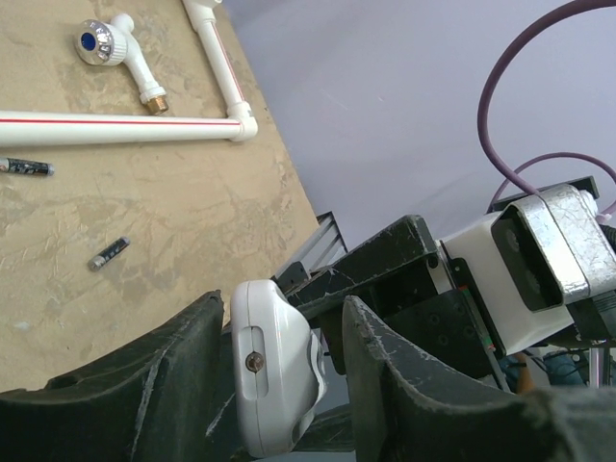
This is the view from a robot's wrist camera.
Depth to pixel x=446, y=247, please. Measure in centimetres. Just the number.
21
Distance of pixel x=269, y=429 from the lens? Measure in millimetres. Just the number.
112
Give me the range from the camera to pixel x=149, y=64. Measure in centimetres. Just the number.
47
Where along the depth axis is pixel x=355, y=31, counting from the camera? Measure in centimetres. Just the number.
68
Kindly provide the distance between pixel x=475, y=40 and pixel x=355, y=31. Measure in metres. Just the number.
0.19
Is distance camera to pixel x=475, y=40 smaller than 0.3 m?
No
